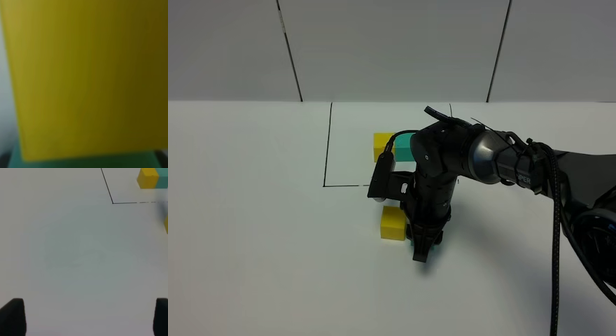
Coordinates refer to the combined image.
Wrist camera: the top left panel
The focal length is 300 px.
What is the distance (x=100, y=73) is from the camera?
6.8 cm

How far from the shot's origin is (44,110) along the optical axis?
7.0 centimetres

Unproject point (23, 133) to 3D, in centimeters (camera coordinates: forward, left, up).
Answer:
(7.1, 1.4, -1.2)

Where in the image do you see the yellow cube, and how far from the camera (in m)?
(113, 54), 0.067 m

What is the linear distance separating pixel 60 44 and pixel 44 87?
0.035 feet

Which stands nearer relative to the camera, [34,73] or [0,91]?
[34,73]

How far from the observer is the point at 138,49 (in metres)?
0.068

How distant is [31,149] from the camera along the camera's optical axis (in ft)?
0.238

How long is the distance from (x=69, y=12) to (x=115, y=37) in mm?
12

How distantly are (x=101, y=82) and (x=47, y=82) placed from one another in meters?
0.012

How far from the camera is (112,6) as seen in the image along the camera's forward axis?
0.064 m

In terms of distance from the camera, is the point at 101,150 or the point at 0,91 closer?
the point at 101,150

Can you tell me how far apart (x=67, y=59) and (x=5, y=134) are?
0.061 metres

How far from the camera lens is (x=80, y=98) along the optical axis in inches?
2.74

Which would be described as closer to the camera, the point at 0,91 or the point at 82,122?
the point at 82,122

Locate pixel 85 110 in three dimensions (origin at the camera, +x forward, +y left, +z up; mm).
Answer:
(71, 0, -6)

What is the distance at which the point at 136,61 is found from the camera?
68 mm

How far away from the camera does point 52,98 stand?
69 mm
